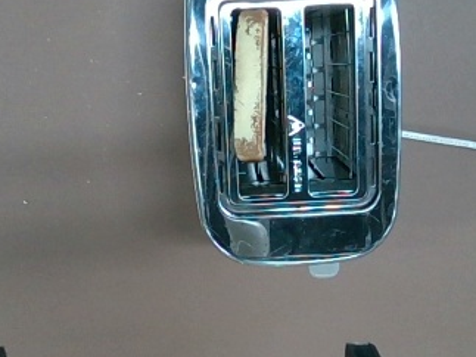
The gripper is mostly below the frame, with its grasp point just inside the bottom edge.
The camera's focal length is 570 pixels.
Query: Is the toaster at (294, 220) on the gripper's right or left side?
1. right
2. left
Result: 1
Query: Along the direction of approach, how far does the toast lie ahead of the tips?
1. 48 mm
2. 80 mm
3. 133 mm
4. 221 mm
Result: 4
Query: Compute the x-y correction (gripper frame, no approach) needed to point the gripper at the toast.
1. left: 37 mm; down: 74 mm
2. left: 37 mm; up: 74 mm
3. right: 37 mm; up: 74 mm
4. right: 37 mm; down: 74 mm
Result: 3
Query: Forward distance along the gripper's axis, fingertips to the toaster?
1. 122 mm
2. 255 mm
Result: 2
